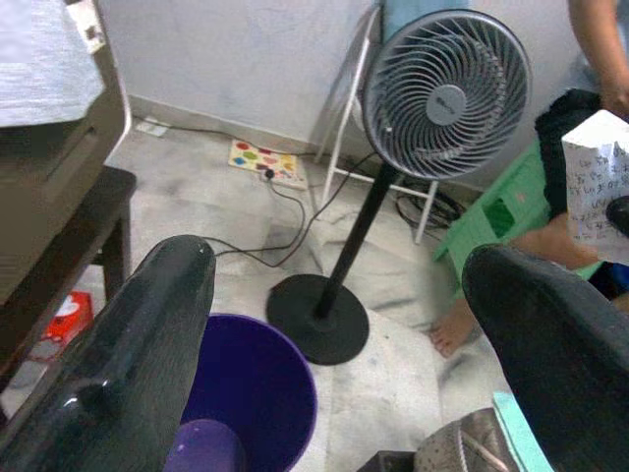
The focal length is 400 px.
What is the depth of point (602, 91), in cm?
90.1
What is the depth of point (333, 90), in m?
1.544
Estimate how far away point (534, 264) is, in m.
0.082
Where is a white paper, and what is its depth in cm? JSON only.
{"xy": [597, 145], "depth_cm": 22.2}
